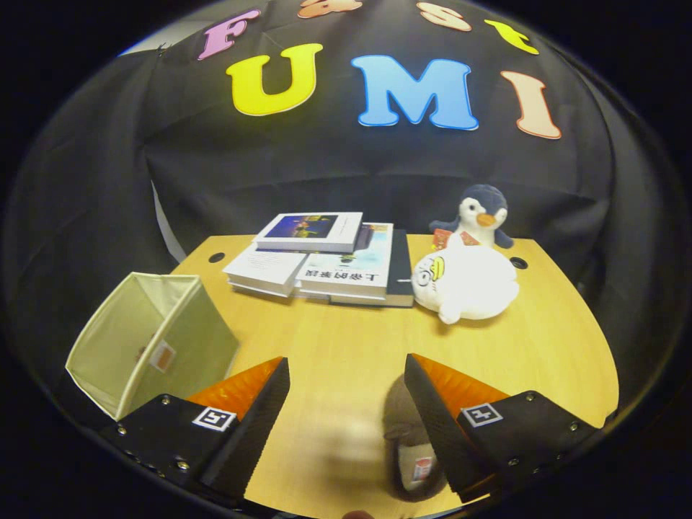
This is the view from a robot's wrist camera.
Operator: Out of the white plush toy seen at (x=466, y=283) and the penguin plush seen at (x=481, y=214), which one is the farther away?
Robot: The penguin plush
Operator: What is the depth value of the wooden table seen at (x=347, y=346)?
Robot: 342 mm
Operator: Please report how much more distance separates the camera from the spot at (x=284, y=330) than from the spot at (x=390, y=414).
Robot: 150 mm
